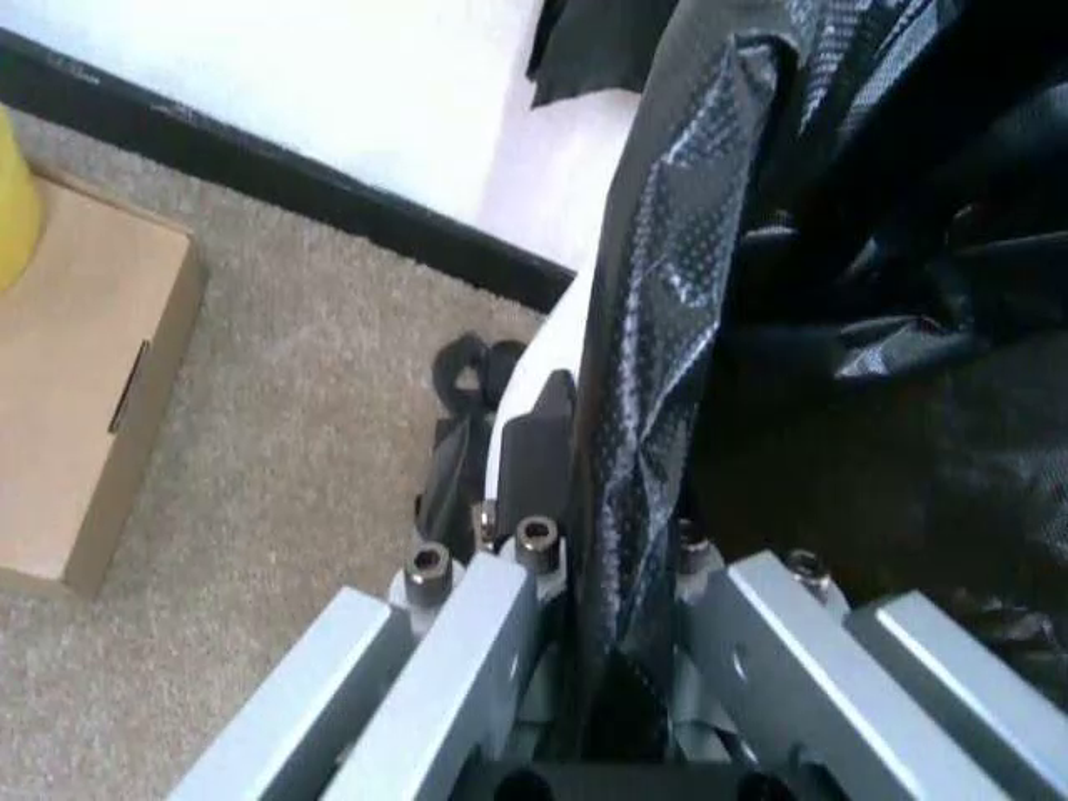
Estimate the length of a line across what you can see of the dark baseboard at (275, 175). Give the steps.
Real size ≈ 4.4 cm
Endpoints: (265, 201), (287, 150)
Size in the image = √((287 − 265)² + (201 − 150)²) = 56 px
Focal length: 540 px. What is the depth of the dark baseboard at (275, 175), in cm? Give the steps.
Depth = focal length × real size / size in the image = 540 × 4.4 / 56 = 42.4 cm
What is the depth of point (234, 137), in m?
0.428
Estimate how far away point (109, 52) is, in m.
0.385
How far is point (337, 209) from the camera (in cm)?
47.0
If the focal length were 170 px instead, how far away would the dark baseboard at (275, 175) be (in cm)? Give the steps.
Depth = focal length × real size / size in the image = 170 × 4.4 / 56 = 13.4 cm
